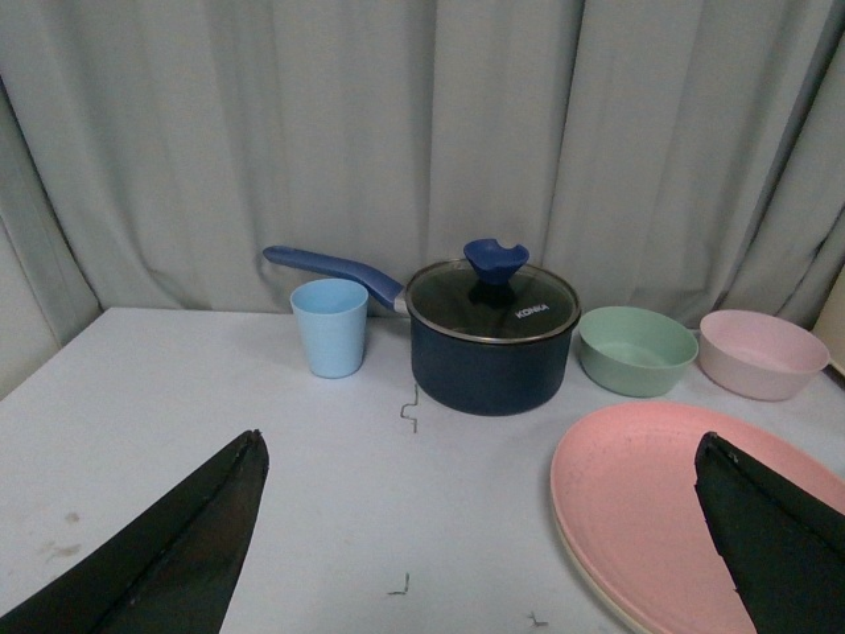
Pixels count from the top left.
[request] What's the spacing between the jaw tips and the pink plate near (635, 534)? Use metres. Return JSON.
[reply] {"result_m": 0.340}
